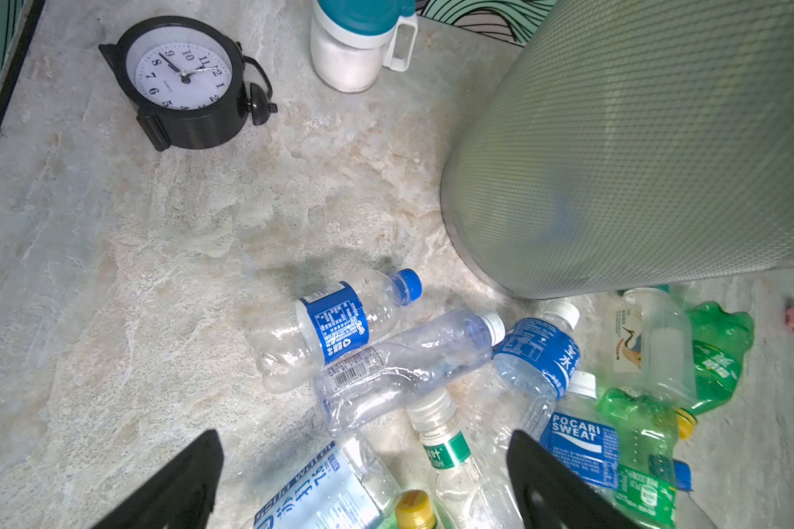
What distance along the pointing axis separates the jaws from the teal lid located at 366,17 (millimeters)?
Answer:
285
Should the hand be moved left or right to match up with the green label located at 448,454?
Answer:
right
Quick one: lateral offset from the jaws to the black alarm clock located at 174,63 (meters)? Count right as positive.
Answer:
-0.173
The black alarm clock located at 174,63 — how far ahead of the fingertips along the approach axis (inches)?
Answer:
10.6
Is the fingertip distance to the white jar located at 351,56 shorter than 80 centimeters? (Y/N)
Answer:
Y.
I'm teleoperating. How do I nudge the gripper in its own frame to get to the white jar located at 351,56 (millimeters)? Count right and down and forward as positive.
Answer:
-9, -136, 303
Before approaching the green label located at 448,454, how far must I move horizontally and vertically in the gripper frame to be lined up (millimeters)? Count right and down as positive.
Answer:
71, 147
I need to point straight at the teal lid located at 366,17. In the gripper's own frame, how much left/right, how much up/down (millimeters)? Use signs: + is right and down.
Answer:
6, -162
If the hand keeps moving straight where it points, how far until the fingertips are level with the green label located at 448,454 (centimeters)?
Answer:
9.3
